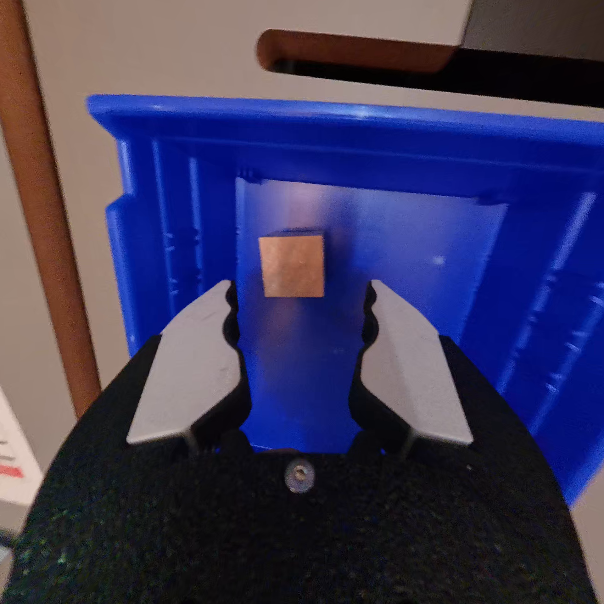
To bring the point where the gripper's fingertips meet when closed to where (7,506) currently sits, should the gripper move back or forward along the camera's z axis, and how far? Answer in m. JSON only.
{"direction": "forward", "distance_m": 0.208}

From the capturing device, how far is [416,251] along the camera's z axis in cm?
18.3

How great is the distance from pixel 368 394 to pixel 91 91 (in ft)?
0.851

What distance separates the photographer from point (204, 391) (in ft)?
0.228

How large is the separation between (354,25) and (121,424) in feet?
0.727

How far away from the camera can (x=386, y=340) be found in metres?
0.087

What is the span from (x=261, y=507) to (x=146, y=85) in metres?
0.242

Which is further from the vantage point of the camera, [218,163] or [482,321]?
[482,321]

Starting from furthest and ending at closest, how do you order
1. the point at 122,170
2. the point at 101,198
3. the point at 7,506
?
the point at 7,506, the point at 101,198, the point at 122,170

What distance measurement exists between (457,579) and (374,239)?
0.566 feet

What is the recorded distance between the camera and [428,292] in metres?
0.192

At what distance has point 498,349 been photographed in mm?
161

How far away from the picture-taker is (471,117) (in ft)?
0.246

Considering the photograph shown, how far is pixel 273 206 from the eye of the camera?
0.605ft

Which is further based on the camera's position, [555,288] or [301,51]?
[301,51]

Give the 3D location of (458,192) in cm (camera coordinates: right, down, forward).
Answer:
(9.6, -6.8, 15.6)

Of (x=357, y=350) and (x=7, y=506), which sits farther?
(x=7, y=506)

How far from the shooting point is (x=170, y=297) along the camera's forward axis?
134 mm

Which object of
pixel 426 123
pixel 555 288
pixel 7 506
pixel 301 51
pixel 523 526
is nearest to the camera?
pixel 523 526

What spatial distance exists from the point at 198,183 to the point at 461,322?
0.207 metres

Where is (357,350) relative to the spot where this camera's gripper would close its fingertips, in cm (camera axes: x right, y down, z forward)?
(4.8, 5.3, 7.5)

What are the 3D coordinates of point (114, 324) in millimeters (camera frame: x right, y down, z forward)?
(-178, 21, 242)

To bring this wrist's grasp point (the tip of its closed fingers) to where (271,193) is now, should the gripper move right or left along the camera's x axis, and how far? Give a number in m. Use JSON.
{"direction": "left", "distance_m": 0.022}

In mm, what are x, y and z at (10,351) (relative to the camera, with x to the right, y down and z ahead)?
(-278, 47, 242)

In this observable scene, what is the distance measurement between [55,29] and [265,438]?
36.0 centimetres

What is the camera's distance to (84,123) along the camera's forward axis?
0.183 m

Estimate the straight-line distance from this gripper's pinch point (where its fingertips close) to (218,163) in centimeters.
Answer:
8.4
